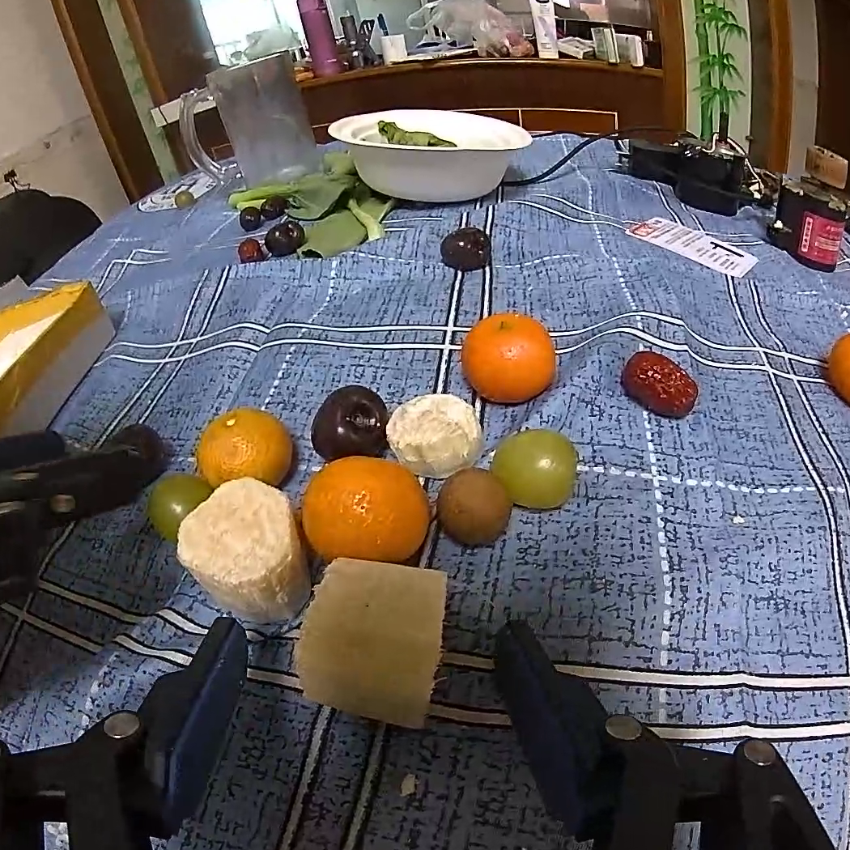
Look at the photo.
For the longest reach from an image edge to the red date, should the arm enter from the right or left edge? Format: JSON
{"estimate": "left"}
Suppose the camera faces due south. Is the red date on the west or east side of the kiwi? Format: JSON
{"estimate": "west"}
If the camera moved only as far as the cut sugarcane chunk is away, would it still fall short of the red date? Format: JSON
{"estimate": "yes"}
